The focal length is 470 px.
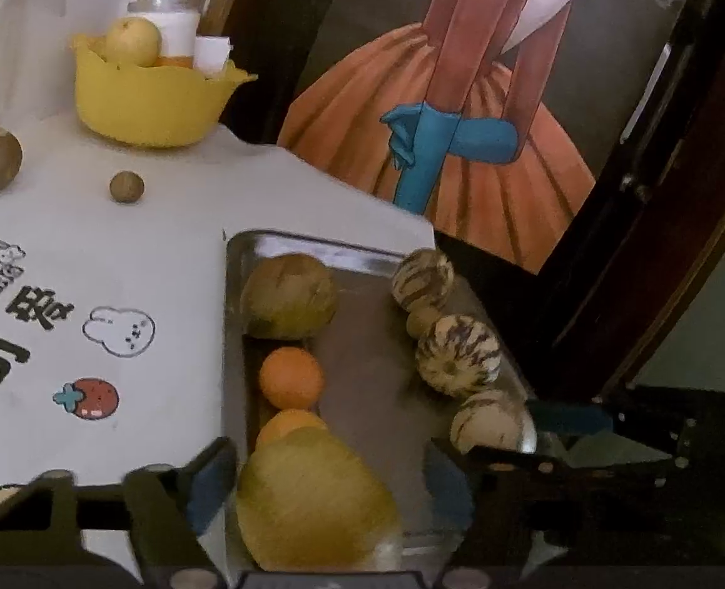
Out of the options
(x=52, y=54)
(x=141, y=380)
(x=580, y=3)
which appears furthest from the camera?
(x=580, y=3)

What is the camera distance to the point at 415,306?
13.38 inches

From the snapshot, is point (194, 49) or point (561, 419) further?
point (194, 49)

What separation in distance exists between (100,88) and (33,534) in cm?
44.5

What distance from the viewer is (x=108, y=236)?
29.4 centimetres

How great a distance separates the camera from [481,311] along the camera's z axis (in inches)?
14.68

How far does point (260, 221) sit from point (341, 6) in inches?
20.21

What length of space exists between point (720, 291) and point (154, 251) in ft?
2.627

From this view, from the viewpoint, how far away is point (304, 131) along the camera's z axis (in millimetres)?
804

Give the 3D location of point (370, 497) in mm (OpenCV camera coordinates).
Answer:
(3, 60, 130)

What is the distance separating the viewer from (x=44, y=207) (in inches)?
11.33

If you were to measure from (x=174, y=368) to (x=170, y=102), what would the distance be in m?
0.301

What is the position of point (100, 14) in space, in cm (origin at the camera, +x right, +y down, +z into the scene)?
(-30.5, -35.1, 42.0)

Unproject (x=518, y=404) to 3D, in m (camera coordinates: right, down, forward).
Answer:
(0.086, 0.058, 0.239)

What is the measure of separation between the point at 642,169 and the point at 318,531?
995 millimetres

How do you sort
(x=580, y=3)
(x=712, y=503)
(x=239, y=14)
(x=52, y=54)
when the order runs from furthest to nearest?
(x=580, y=3) → (x=239, y=14) → (x=52, y=54) → (x=712, y=503)

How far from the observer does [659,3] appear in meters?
0.646

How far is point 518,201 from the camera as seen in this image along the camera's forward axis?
2.868 ft

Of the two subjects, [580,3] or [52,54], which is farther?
[580,3]

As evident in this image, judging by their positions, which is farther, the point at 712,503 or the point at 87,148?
the point at 87,148

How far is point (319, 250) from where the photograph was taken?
0.378 meters

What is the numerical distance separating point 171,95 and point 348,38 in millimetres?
440

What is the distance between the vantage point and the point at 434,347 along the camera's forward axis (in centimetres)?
27.5
